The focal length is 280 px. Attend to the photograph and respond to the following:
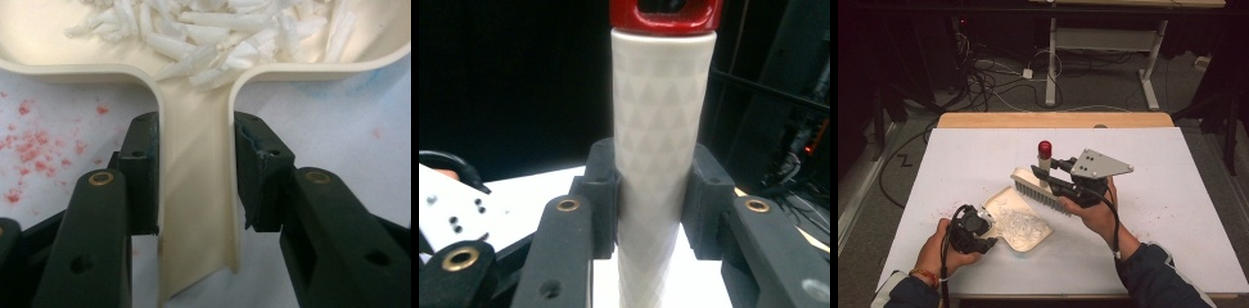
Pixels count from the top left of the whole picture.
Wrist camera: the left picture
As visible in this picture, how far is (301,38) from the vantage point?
0.109m

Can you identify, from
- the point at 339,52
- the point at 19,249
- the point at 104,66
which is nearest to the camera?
the point at 19,249

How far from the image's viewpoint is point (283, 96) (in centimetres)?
11.9

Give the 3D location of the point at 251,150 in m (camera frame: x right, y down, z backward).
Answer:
(0.013, -0.001, -0.081)

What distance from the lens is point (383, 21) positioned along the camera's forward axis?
112 mm

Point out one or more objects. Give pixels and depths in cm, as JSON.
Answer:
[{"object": "dustpan handle", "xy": [197, 192], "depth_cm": 10.2}]

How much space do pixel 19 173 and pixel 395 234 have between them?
125 mm

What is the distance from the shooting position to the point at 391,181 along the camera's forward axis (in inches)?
4.72

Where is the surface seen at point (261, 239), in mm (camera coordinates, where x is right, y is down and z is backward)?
(21, 33, -110)

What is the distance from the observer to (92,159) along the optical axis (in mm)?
110

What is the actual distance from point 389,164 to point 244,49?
0.076 meters

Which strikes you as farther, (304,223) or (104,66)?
(104,66)

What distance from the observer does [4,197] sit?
4.16 inches

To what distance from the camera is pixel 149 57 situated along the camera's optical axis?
0.346 feet

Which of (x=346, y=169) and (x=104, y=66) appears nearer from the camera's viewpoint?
(x=104, y=66)

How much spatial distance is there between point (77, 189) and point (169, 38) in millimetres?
68

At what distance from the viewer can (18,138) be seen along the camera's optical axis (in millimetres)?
108
